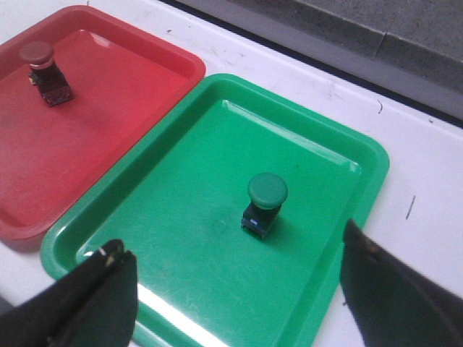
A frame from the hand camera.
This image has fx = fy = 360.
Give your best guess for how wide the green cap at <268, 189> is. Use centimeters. 3.7 centimeters.
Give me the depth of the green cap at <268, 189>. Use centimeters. 33.4 centimeters.
